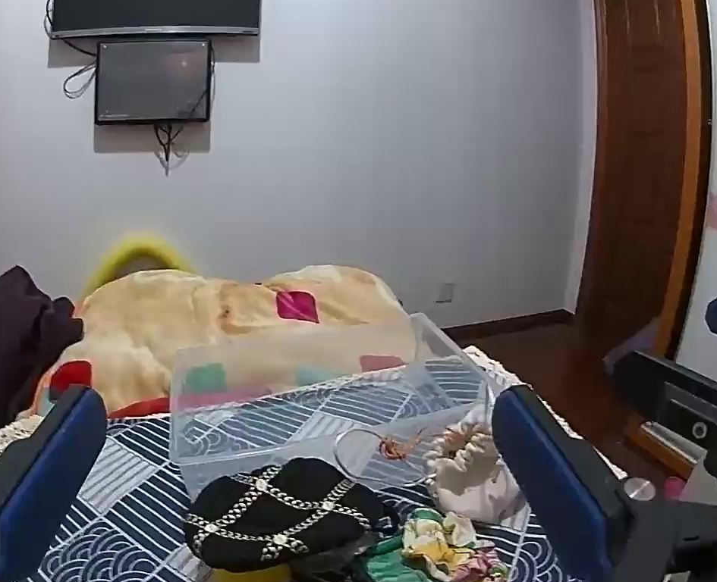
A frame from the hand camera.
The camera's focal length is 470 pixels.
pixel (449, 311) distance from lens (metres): 2.2
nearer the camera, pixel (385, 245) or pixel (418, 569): pixel (418, 569)
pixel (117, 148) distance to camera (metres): 1.4
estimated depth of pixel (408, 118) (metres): 1.8
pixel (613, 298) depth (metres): 2.2
